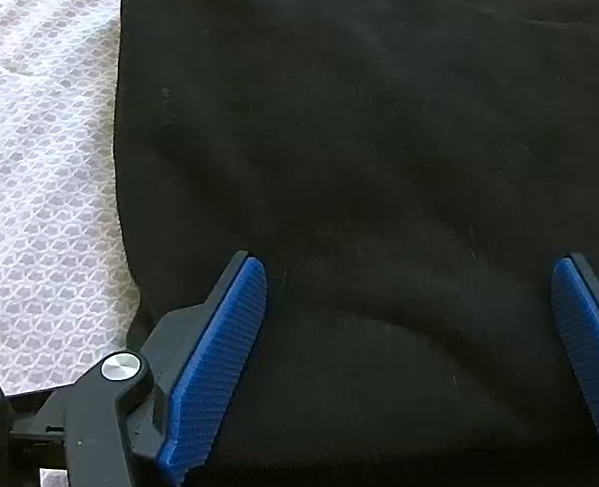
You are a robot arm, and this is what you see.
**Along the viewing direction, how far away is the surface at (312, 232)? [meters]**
0.123 meters.

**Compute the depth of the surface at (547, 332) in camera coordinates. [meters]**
0.105 meters.

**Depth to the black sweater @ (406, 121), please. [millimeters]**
131 millimeters.

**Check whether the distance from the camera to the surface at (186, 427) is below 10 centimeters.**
Yes.

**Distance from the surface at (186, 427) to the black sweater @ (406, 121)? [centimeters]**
9.1 centimeters.

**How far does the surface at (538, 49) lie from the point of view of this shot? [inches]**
5.9 inches.

